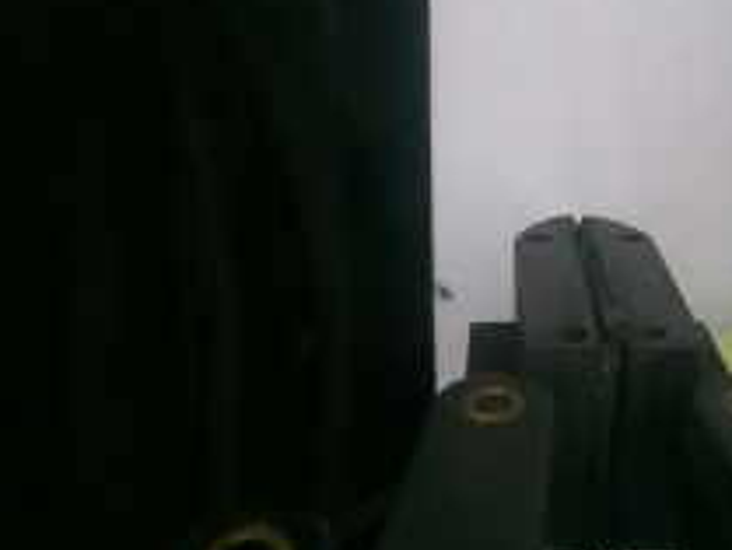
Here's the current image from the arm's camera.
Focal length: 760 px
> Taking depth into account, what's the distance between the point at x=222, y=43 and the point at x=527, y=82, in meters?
0.130 meters
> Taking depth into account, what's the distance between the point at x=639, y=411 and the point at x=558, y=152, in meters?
0.063 meters
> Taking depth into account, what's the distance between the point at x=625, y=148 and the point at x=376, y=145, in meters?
0.112 meters
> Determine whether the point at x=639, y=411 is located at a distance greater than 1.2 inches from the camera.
yes
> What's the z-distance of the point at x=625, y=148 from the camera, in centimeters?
12.4 centimeters
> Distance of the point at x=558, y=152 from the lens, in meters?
0.127 meters
